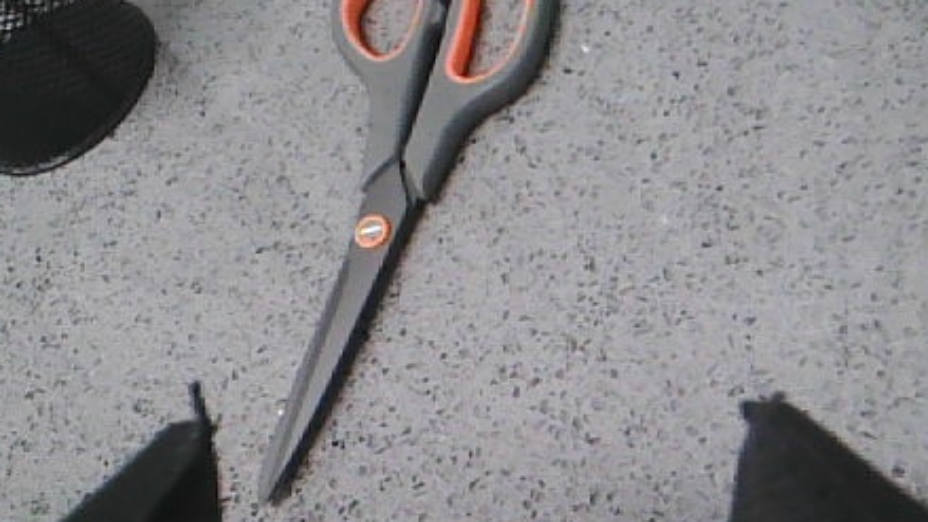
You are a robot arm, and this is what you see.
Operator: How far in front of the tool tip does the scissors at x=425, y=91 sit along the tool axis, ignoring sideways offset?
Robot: 0.216 metres.
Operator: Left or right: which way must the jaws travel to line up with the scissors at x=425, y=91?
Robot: Left.
